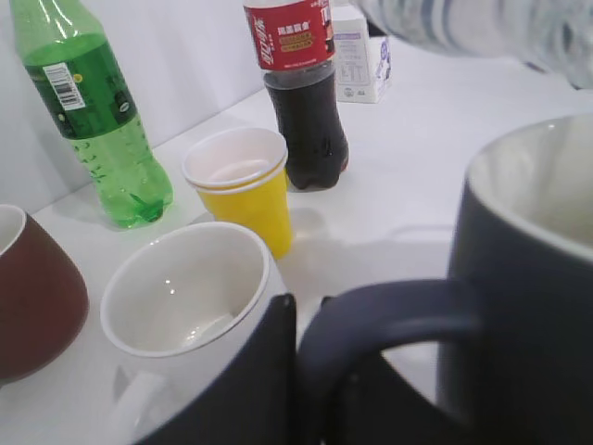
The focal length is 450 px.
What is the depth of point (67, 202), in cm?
46.9
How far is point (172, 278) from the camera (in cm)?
25.3
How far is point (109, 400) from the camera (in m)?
0.272
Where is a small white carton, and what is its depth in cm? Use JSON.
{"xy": [359, 64], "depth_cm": 50.8}
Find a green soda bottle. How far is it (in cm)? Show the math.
Location: (94, 111)
Edges: (55, 122), (128, 90)
Span in the image = sqrt((128 - 55)^2 + (122 - 90)^2) = 80 px
Real span: about 5.9 cm
Depth = focal length * real span / span in the image = 450 * 5.9 / 80 = 33.2 cm
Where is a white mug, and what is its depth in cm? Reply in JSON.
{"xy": [181, 292], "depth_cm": 25.9}
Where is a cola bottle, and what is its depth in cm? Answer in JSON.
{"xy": [302, 94], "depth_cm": 35.9}
